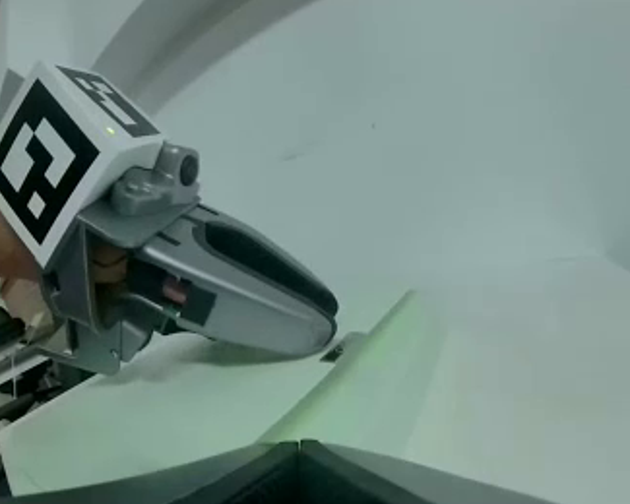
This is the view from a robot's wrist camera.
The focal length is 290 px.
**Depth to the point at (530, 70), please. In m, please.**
About 0.38 m.

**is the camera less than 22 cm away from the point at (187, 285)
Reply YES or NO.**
YES.

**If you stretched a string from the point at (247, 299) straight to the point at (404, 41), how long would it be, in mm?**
About 518 mm.

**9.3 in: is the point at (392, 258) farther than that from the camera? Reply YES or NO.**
YES.

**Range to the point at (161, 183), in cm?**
About 18 cm.

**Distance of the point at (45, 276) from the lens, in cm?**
About 14 cm.

